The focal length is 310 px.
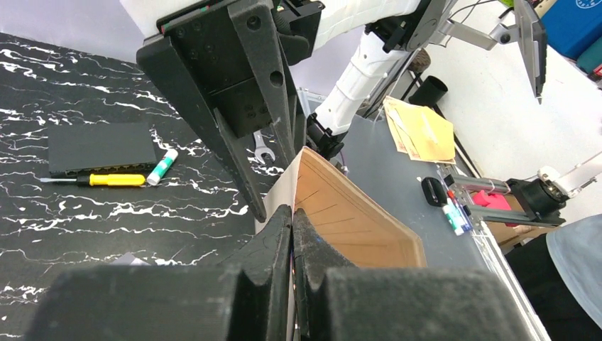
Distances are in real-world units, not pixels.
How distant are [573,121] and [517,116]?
353 millimetres

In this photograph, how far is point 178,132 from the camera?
0.652 metres

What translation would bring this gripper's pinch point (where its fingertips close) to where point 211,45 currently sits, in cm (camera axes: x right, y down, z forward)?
(-4.7, -9.3, 3.1)

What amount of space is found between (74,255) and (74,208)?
80 millimetres

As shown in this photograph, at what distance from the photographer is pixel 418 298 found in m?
0.031

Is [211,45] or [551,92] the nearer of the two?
[211,45]

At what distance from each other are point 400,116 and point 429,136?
0.114m

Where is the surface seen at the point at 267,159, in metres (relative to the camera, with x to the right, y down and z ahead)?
(-0.064, -0.032, 0.695)

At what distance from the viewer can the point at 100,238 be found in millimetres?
469

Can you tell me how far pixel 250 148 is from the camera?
0.700m

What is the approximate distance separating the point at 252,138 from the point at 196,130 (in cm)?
54.1

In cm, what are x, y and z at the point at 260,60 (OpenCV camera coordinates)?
(-2.0, -6.5, 17.5)

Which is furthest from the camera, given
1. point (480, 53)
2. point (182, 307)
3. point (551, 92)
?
point (480, 53)

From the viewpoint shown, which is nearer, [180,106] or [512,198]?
[180,106]

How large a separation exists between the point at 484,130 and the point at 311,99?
2.138 meters

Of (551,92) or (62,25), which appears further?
(551,92)

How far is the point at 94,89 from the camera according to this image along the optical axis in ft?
2.088

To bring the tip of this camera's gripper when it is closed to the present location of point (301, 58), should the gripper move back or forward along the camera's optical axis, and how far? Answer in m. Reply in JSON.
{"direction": "forward", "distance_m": 0.161}

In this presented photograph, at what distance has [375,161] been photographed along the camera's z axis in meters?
0.846

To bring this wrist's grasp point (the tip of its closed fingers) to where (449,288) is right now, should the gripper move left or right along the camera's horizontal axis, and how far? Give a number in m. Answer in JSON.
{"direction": "right", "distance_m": 0.019}

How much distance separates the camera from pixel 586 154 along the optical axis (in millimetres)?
1843

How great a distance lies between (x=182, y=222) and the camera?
535mm

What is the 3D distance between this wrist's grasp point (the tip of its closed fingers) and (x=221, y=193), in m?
0.472

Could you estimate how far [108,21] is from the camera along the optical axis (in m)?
0.680

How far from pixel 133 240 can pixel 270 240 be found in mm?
471

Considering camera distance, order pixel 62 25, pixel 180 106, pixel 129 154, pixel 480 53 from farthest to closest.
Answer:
pixel 480 53 → pixel 62 25 → pixel 129 154 → pixel 180 106

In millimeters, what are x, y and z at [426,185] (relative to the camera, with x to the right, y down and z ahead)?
(357, 34, 836)
